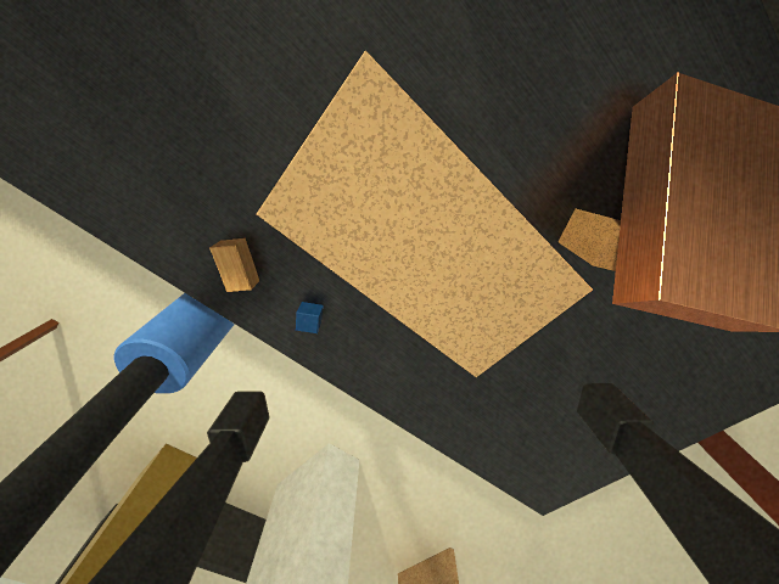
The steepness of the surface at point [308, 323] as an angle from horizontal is 0 degrees.
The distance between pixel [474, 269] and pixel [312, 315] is 18.8 centimeters.
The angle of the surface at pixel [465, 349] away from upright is 90 degrees.
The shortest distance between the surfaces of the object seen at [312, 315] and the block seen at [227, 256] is 5.2 centimeters.
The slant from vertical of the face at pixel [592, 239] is 0 degrees.
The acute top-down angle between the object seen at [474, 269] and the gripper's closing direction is 42 degrees.
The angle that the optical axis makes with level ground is 62 degrees.
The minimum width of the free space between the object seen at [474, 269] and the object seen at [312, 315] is 8.6 centimeters.
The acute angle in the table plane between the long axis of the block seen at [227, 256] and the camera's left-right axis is 84 degrees.
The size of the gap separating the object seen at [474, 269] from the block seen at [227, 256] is 7.3 centimeters.
